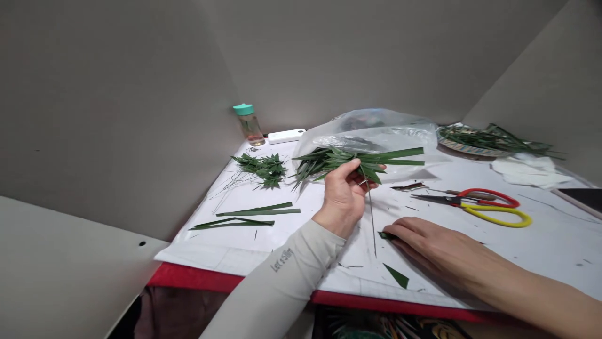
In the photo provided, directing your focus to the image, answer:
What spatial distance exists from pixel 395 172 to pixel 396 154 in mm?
136

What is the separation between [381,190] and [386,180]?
35mm

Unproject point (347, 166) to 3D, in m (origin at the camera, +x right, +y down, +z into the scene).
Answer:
(0.076, -0.005, 0.211)

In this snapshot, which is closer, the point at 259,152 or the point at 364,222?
the point at 364,222

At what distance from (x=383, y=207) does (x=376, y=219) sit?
0.04 metres

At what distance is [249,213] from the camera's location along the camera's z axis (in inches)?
12.14

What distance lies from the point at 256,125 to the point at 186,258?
0.49 meters

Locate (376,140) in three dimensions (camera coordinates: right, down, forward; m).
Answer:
(0.179, -0.083, 0.319)

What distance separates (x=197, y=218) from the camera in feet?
1.00

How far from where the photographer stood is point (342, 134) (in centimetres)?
34.2

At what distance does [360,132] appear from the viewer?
362 millimetres

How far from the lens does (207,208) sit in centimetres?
32.4

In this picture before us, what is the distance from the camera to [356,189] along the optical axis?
0.24 m

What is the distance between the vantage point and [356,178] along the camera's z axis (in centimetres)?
25.0

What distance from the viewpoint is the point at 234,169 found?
16.78 inches

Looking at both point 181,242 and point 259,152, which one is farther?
point 259,152

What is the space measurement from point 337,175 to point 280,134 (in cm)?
42.5

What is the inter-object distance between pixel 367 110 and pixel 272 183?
0.39 m

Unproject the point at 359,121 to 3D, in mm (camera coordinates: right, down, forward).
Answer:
(177, -168, 398)

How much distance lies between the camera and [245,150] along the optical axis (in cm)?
53.9
